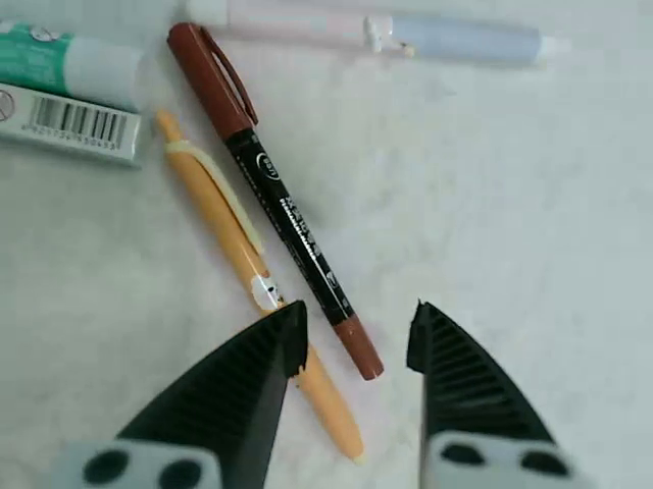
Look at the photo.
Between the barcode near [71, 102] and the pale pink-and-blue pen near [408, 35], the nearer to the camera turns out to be the barcode.
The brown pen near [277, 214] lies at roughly 174 mm from the camera.
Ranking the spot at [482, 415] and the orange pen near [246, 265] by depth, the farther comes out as the orange pen near [246, 265].
